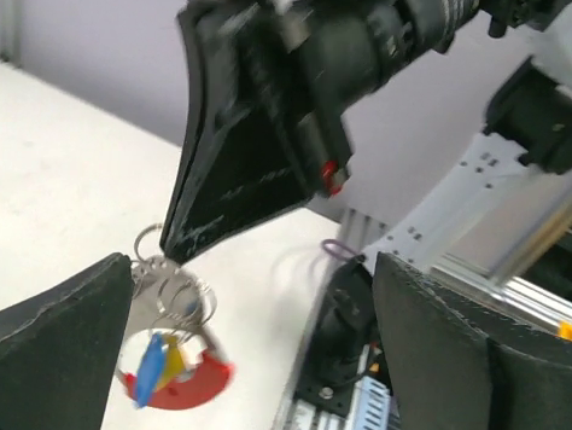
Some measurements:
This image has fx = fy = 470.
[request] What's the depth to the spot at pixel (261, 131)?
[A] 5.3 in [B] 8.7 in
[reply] B
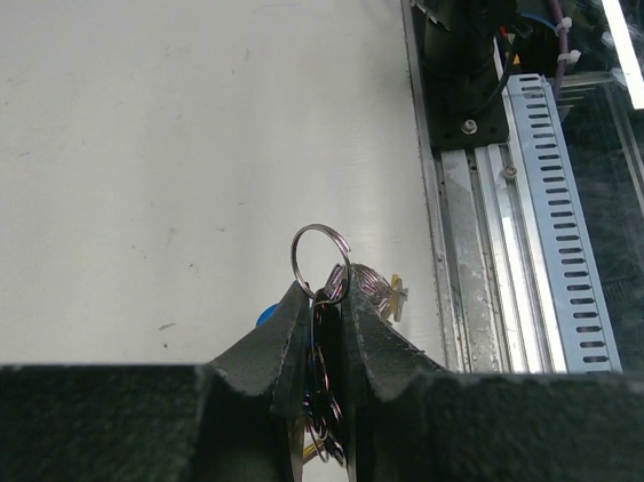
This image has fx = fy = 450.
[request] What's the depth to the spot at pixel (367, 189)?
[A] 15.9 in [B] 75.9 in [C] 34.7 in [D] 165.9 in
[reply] A
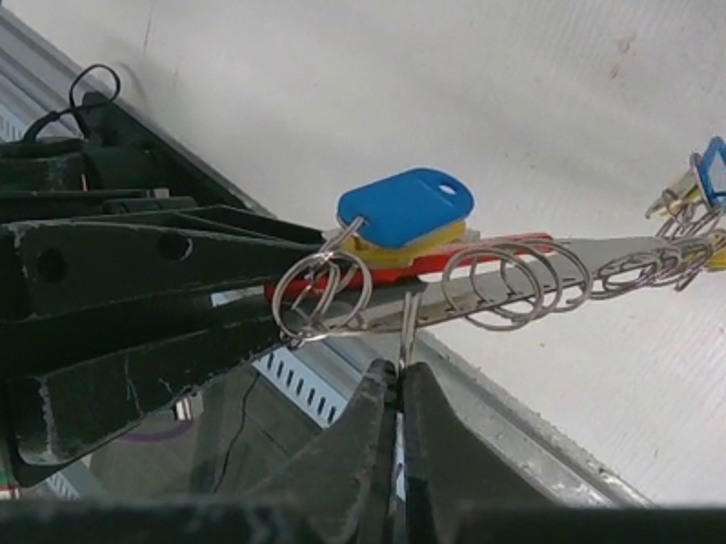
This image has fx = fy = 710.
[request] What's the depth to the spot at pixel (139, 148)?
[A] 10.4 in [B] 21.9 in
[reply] B
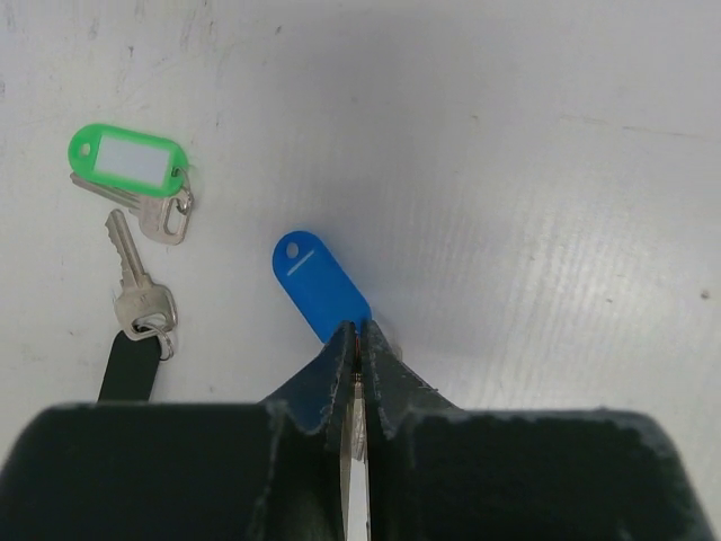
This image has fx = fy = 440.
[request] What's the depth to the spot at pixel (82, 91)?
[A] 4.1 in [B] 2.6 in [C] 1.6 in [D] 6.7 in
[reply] D
